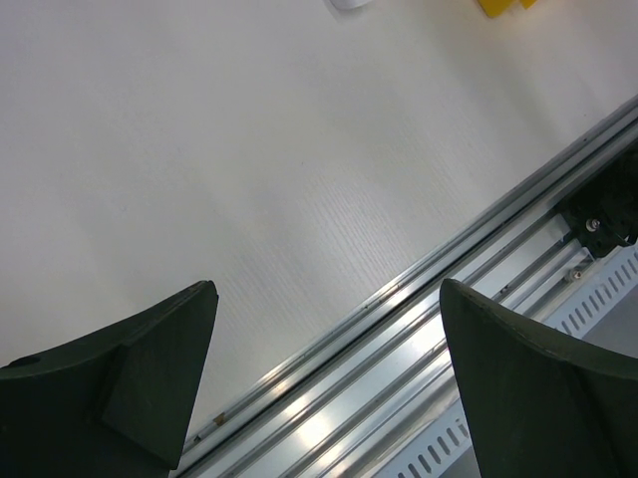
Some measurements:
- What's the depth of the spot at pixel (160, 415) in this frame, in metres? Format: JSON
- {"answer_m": 0.102}
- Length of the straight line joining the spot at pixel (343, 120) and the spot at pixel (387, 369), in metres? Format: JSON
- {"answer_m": 0.219}
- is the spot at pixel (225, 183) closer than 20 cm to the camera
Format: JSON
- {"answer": false}
